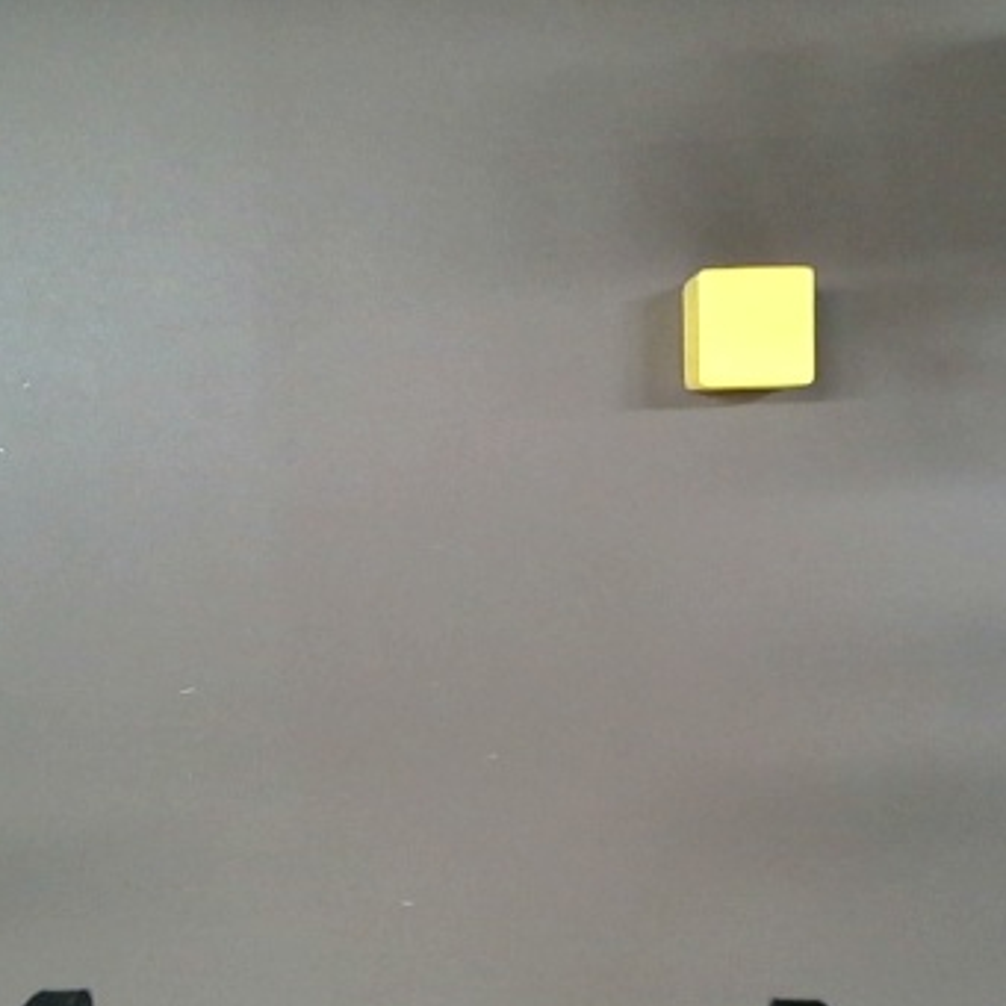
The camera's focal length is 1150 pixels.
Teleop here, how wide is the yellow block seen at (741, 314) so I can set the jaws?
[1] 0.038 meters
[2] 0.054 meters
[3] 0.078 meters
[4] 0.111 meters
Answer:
[2]
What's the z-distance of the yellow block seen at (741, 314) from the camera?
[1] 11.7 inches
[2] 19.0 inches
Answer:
[2]
